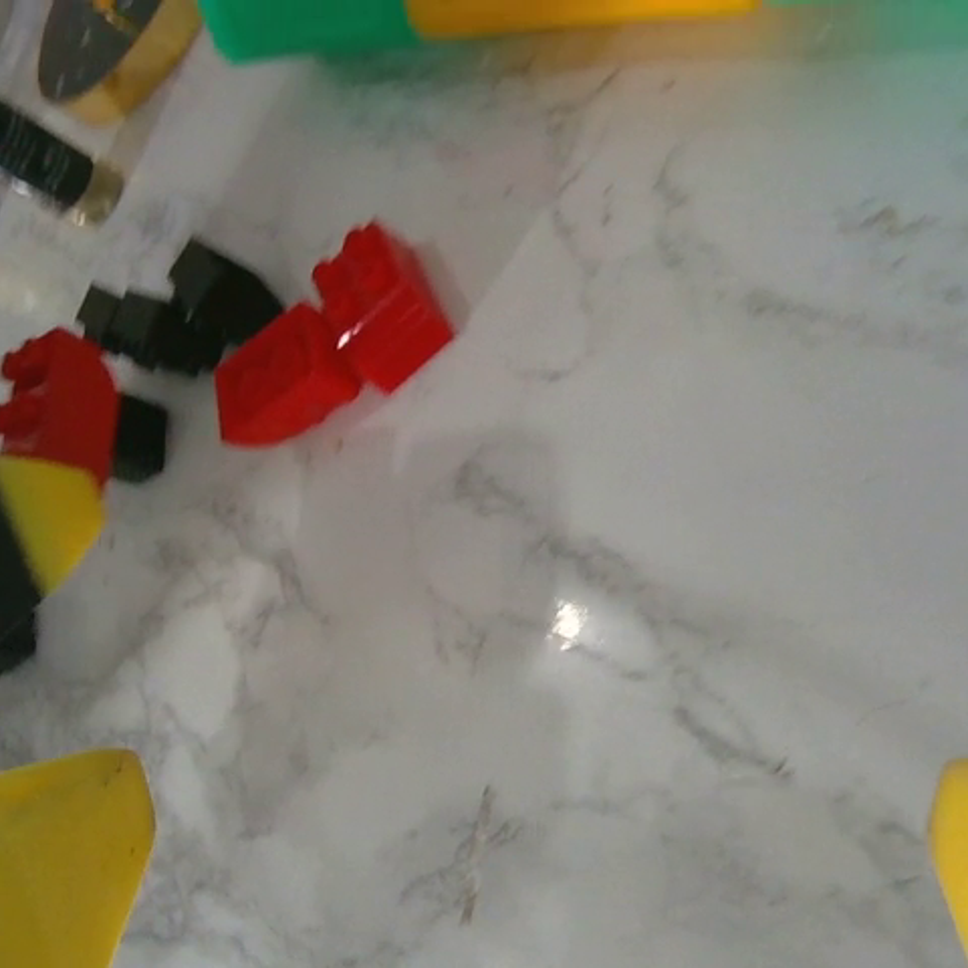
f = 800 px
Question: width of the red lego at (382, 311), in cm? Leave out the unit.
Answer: 3.4

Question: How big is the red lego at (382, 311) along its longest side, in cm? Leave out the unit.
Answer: 5.1

